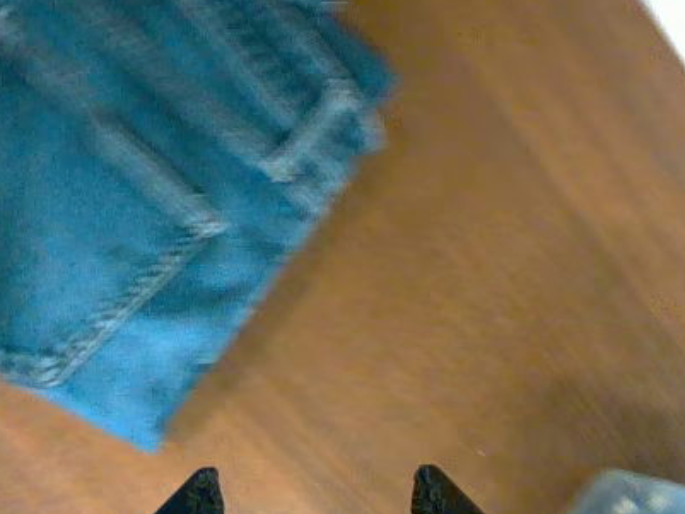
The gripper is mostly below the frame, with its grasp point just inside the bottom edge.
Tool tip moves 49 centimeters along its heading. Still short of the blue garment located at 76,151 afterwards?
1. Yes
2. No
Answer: 2.
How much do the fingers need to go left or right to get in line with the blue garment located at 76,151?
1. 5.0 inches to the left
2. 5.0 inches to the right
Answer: 1.
